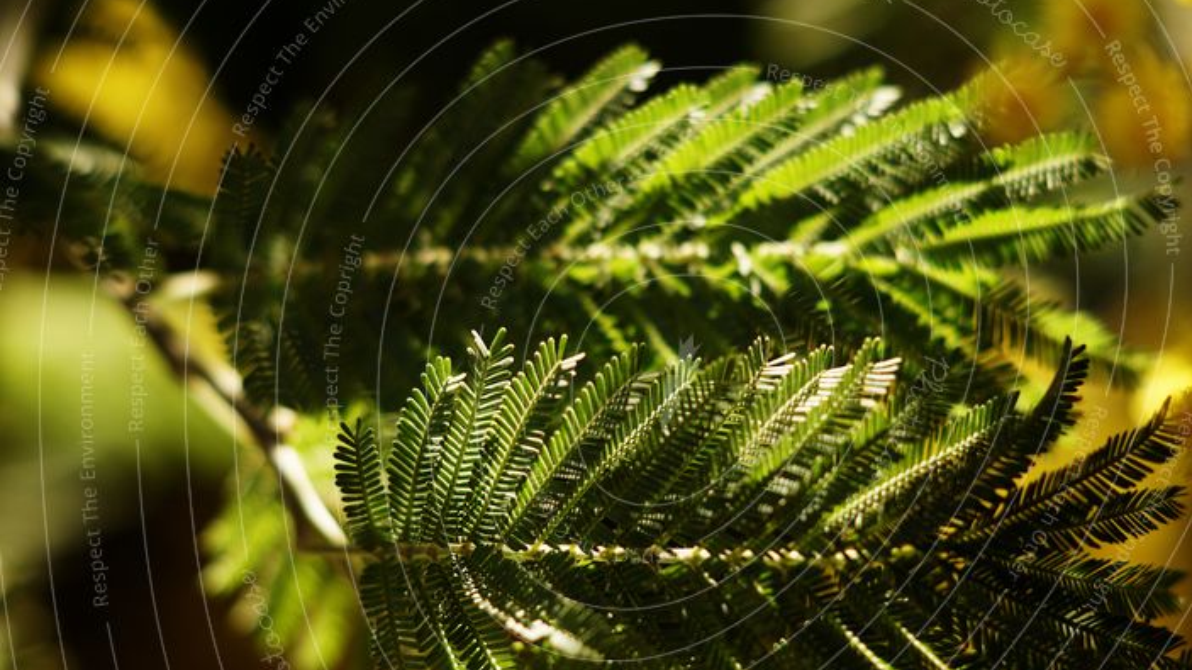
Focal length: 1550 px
farther of the spot at pixel <765, 182> and the spot at pixel <952, 563>: spot at pixel <765, 182>
real distance the small round flower ball at <1147, 112> to the green foliage at <645, 221> (mm): 41
Euclidean the spot at pixel <511, 567>–the spot at pixel <33, 363> (mm): 65
the spot at pixel <952, 563> distance from the spot at pixel <765, 182> (mm): 36
camera depth of the spot at pixel <511, 567> (mm): 91
the spot at pixel <33, 363> depth estimate (mm): 134
distance camera to the small round flower ball at <1147, 112> (mm): 122
